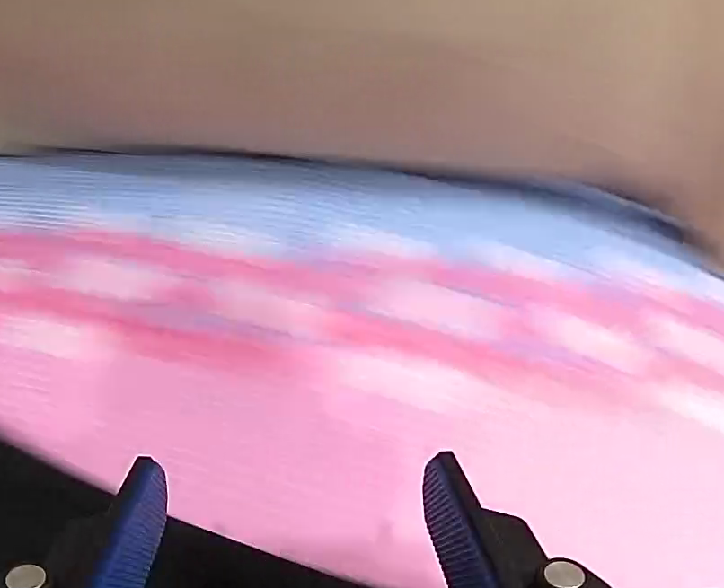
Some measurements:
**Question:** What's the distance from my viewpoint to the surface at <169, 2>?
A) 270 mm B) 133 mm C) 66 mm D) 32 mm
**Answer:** A) 270 mm

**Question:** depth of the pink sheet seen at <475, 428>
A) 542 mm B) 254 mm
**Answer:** B) 254 mm

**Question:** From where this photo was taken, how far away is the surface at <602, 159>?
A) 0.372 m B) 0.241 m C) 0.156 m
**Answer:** A) 0.372 m

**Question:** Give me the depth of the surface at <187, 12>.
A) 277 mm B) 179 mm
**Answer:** A) 277 mm

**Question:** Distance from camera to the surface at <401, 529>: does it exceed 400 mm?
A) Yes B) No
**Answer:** B) No

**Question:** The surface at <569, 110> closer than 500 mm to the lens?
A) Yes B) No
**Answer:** A) Yes

